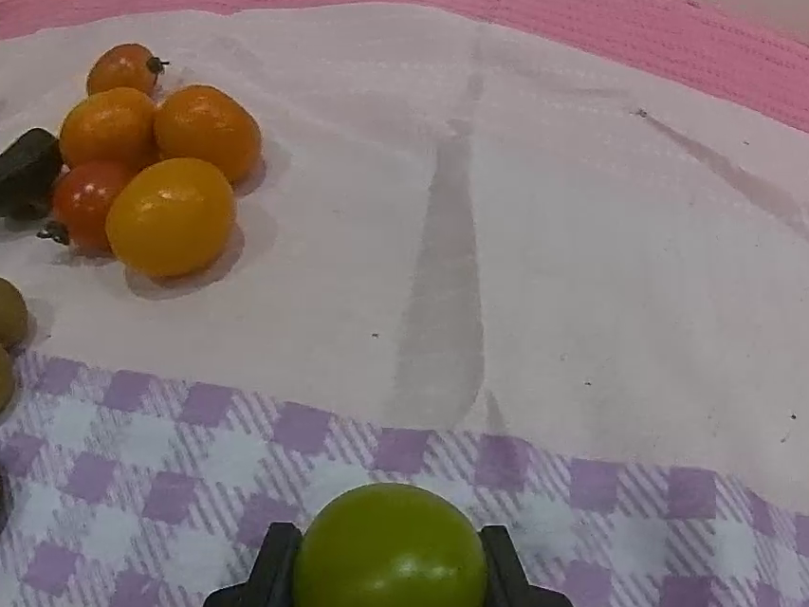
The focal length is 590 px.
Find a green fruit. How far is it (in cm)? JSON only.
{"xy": [390, 579], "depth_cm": 9.4}
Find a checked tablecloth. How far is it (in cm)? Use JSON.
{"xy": [715, 525], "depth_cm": 13.1}
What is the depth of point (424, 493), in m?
0.11
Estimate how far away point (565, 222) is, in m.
0.18
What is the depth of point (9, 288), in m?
0.15
